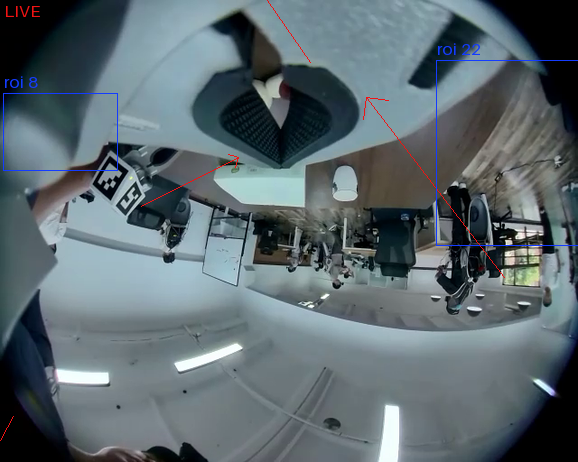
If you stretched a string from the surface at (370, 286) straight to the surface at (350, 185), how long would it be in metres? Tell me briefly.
Around 5.46 m, point to point.

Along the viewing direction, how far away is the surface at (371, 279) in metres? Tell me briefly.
Close to 4.45 m.

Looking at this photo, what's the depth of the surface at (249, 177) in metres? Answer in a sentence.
That's 0.42 m.

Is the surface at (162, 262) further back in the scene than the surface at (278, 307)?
no

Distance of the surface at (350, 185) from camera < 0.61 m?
yes

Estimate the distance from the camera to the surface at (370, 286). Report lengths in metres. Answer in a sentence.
I'd say 4.39 m.

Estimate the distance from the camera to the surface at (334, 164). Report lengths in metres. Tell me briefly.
About 0.39 m.

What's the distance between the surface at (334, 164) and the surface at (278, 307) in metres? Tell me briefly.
Best guess: 3.46 m.

